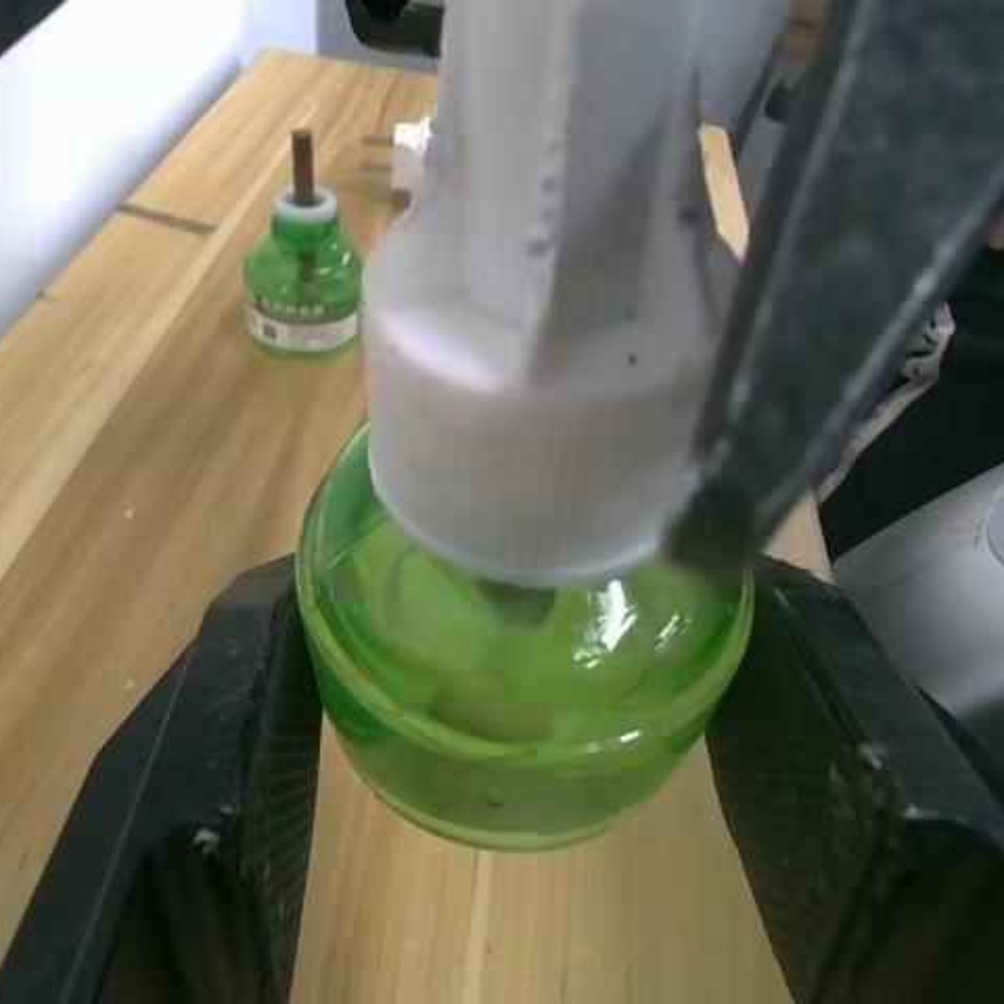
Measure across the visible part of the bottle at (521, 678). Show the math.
Physical span ≈ 3.7 cm
Endpoints: (297, 591), (691, 745)
Span in pixels = √((691 - 297)² + (745 - 591)²) = 423 px
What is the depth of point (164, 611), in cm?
21.1
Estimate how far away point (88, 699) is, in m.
0.192
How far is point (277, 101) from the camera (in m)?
0.432
